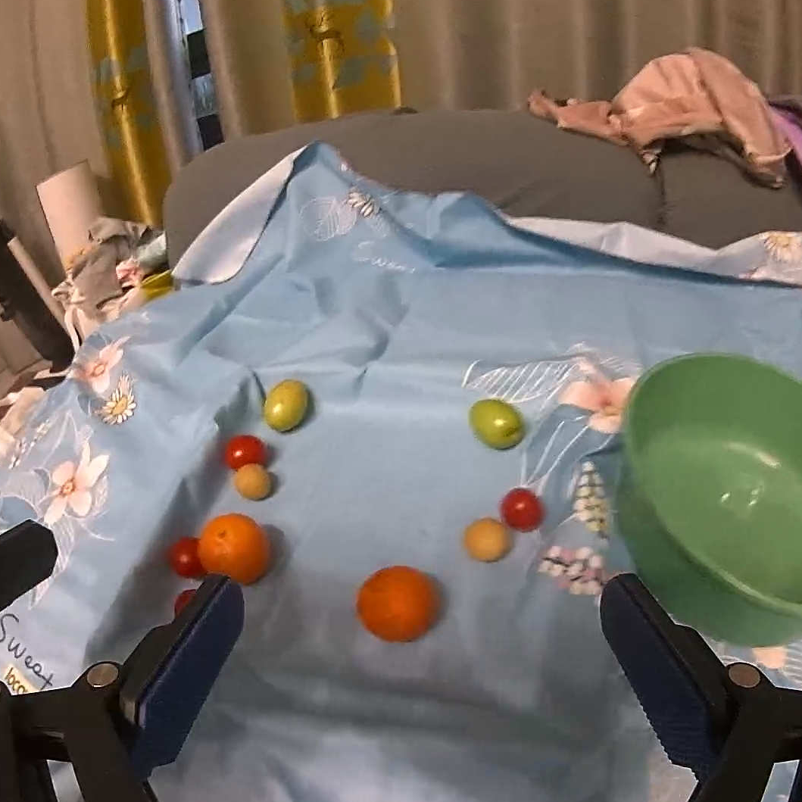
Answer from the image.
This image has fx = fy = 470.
[request] Which is the more faraway one, the tan ball or the green fruit?
[reply] The green fruit.
[request] I'd like to know the width of the tan ball.
[reply] 2.8 centimeters.
[request] Tell me if the green fruit would slide into a 2 centimeters opening without touching the sides. True or false?
[reply] False.
[request] Depth comparison between the orange and the tomato: which is farther?
[reply] The tomato.
[request] Measure how far the green fruit at (495, 422) and the tan ball at (486, 538) are from each other.
[reply] 9.7 centimeters.
[request] i need the depth for the empty green bowl
[reply] 27.7 centimeters.
